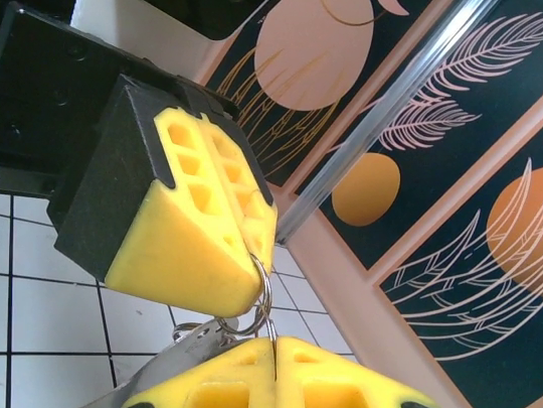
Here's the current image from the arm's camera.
camera range to pixel [302, 235]	101.5 cm
line length pixel [122, 29] to pixel [331, 213]	85.5 cm
deeper of pixel [294, 204] and pixel [116, 205]	Pixel [294, 204]
